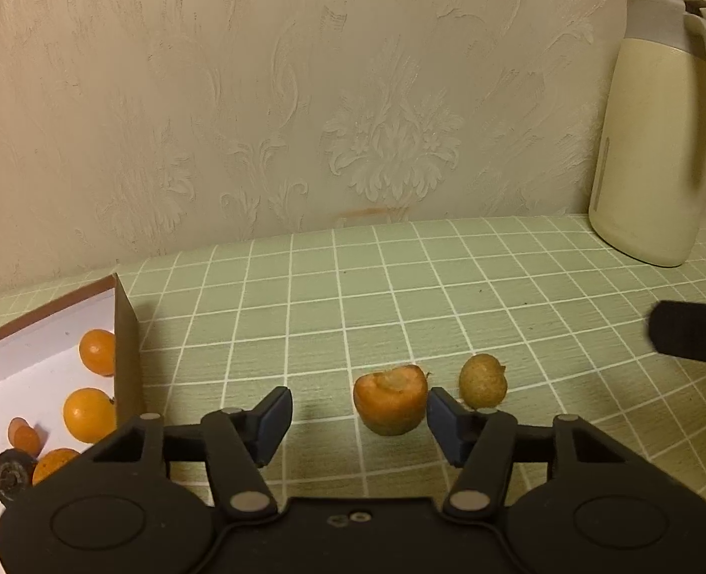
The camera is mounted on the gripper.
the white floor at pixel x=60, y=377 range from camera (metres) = 0.213
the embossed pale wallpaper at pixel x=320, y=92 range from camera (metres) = 0.308
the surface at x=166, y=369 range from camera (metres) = 0.223
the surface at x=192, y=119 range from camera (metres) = 0.304
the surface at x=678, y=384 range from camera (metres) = 0.171
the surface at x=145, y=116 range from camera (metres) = 0.292
